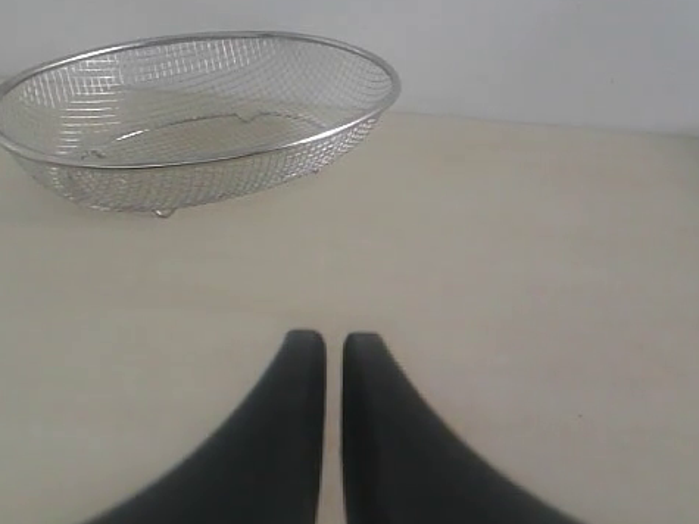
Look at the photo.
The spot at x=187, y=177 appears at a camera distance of 17.8 inches.
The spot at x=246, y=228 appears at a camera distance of 19.4 inches.
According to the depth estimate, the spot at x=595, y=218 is 21.3 inches from the camera.
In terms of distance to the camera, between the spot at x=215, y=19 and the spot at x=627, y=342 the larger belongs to the spot at x=215, y=19.
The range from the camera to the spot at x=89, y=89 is 23.4 inches.
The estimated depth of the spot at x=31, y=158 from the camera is 16.7 inches.
